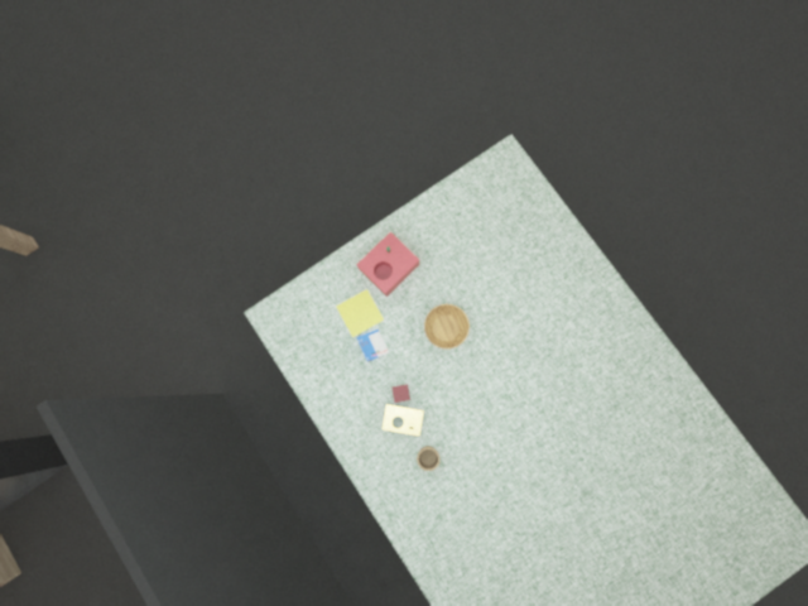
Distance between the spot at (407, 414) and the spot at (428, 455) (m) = 0.097 meters
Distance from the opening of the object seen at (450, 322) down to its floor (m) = 0.032 meters
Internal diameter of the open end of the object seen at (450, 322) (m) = 0.091 meters
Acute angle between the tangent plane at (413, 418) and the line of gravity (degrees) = 90 deg
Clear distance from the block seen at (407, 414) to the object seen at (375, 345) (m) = 0.099 meters
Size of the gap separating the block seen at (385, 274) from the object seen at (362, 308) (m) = 0.018 meters
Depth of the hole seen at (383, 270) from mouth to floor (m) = 0.038 meters
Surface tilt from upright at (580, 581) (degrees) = 90 deg
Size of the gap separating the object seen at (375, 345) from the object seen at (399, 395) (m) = 0.070 meters
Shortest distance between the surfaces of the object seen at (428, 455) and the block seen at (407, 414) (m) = 0.024 meters
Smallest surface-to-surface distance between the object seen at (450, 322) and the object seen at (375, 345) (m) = 0.093 meters
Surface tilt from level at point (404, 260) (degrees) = 1 deg
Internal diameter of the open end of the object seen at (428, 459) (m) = 0.039 meters
